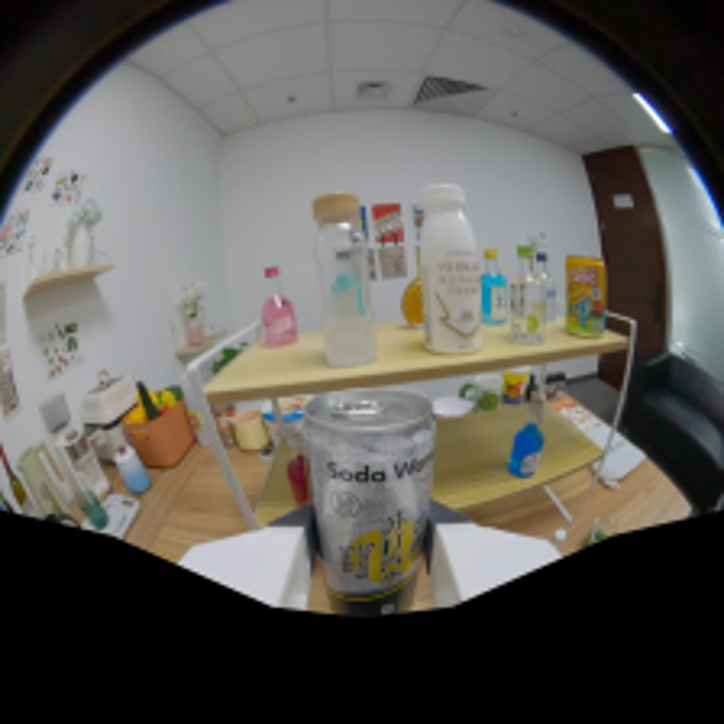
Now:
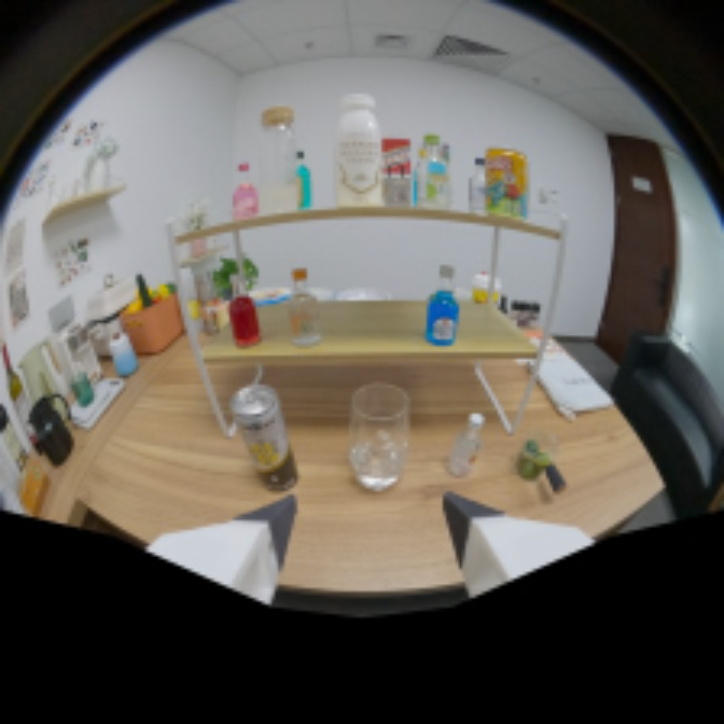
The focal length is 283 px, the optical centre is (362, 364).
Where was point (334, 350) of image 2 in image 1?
hidden
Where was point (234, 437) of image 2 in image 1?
hidden
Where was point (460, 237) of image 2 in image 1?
hidden
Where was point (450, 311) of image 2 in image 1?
[538, 444]
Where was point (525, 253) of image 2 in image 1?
hidden
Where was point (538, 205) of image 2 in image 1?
hidden
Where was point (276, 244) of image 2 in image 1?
hidden
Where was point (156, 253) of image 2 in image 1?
[152, 342]
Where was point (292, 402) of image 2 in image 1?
hidden
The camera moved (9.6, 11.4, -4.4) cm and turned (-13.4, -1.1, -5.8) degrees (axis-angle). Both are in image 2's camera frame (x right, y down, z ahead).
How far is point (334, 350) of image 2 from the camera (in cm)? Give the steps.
Same point in image 1: hidden, so can't triangulate
Estimated depth: about 34.9 cm
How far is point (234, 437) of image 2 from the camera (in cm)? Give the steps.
Same point in image 1: hidden, so can't triangulate
Estimated depth: about 42.8 cm
